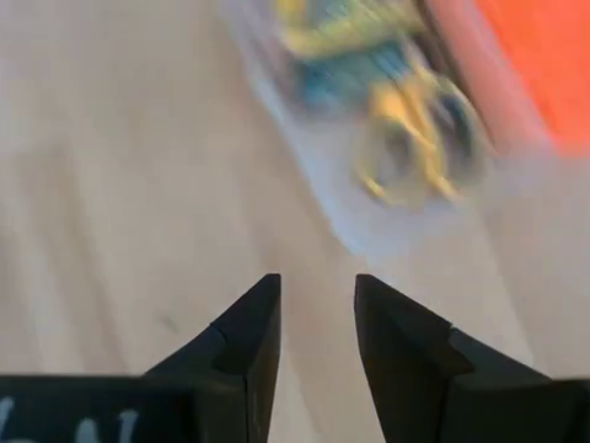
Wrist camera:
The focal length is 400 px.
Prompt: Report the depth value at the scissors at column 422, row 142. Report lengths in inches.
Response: Around 9.8 in.

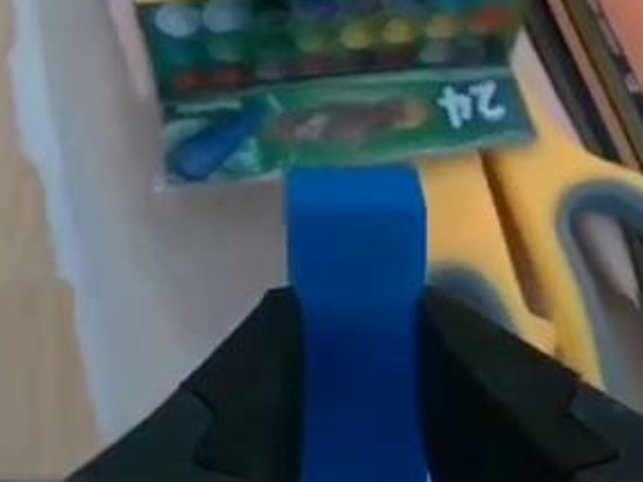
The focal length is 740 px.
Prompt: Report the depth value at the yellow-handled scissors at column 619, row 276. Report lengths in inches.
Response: Around 5.6 in.

